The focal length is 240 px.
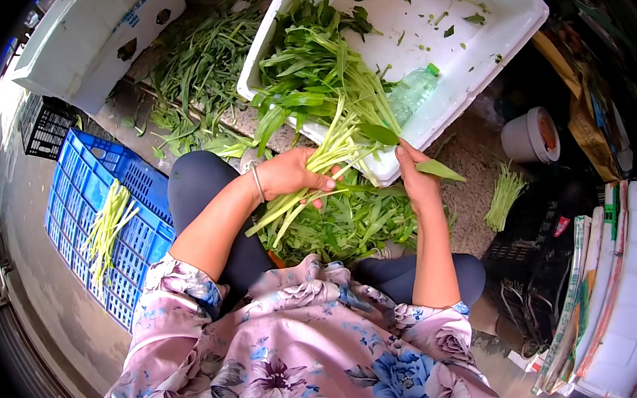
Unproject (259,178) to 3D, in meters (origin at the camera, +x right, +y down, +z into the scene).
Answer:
(-0.078, -0.027, 0.304)

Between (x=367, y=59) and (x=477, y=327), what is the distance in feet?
4.069

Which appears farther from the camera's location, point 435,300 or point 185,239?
point 435,300

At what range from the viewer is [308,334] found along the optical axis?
0.781 feet

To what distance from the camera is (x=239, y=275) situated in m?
0.379

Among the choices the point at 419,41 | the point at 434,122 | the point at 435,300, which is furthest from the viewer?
the point at 419,41

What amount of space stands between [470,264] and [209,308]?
49.3 cm

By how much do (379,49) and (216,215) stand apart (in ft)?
1.818

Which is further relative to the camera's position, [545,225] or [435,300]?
[545,225]

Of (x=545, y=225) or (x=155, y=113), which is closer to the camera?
(x=545, y=225)

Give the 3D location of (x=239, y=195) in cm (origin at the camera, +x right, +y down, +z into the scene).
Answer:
(-10.2, -0.4, 29.3)

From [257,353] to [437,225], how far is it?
306 millimetres

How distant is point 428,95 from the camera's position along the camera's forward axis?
532 millimetres

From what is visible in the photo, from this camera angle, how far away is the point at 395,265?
22.57 inches

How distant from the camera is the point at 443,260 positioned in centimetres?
32.5

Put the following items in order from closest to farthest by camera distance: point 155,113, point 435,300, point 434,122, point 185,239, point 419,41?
point 185,239 → point 435,300 → point 434,122 → point 419,41 → point 155,113

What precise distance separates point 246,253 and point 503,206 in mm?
861

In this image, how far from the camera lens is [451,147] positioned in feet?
2.356

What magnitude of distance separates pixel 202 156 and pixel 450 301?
0.437 metres

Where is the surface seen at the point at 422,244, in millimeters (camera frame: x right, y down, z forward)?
(168, 74, 354)

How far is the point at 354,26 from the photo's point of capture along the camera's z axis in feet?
1.588

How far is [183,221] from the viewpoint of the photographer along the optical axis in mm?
326

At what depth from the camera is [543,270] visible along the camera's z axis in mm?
407
